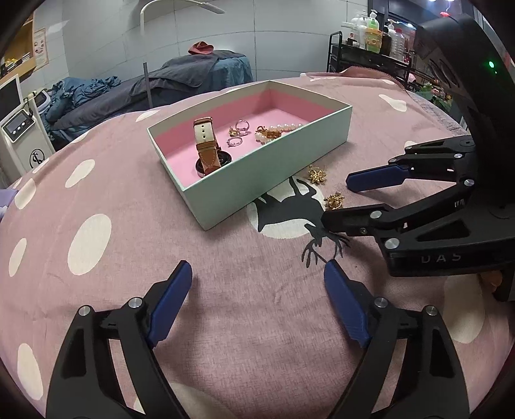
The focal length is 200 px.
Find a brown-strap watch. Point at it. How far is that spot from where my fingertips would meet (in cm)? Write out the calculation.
Where the fingertips would meet: pixel (256, 259), depth: about 13.1 cm
Brown-strap watch: pixel (208, 147), depth: about 16.4 cm
Ahead = object depth - fingertip depth = 16.4 - 13.1 = 3.3 cm
Right of the fingertips: about -4.2 cm
Down from the fingertips: about -8.7 cm
Total distance = sqrt(ahead^2 + right^2 + down^2) = sqrt(3.3^2 + (-4.2)^2 + (-8.7)^2) = 10.2 cm
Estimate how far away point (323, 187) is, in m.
0.176
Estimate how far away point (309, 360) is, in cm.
8.3
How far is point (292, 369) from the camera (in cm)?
8.0
